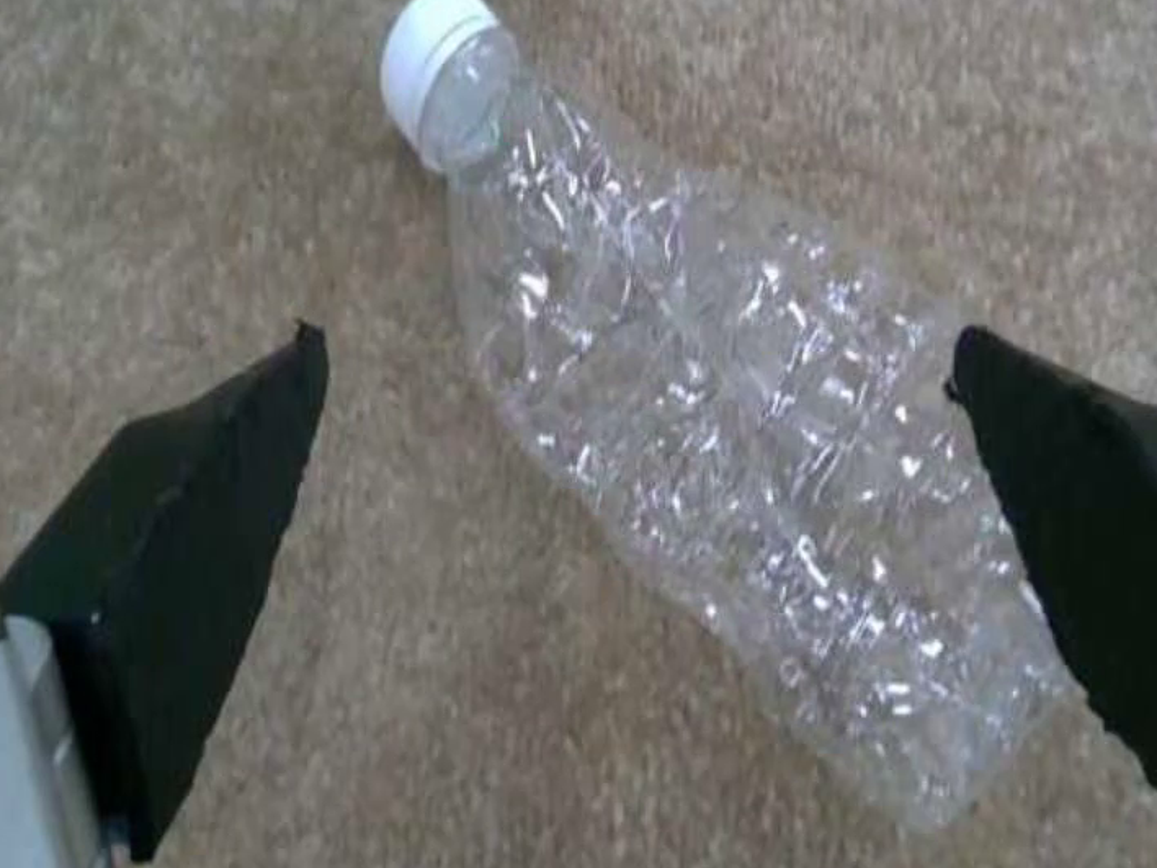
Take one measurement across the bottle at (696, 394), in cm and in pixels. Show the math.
True size ≈ 9.7 cm
Edge pixels: (585, 502), (856, 241)
Size in pixels = √((856 − 585)² + (502 − 241)²) = 376 px
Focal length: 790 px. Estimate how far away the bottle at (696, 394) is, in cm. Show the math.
Distance = focal length × true size / size in pixels = 790 × 9.7 / 376 = 20.4 cm
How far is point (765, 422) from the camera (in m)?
0.197
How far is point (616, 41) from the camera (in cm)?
25.3
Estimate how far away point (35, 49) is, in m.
0.247
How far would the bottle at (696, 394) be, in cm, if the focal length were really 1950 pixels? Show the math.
Distance = focal length × true size / size in pixels = 1950 × 9.7 / 376 = 50.3 cm
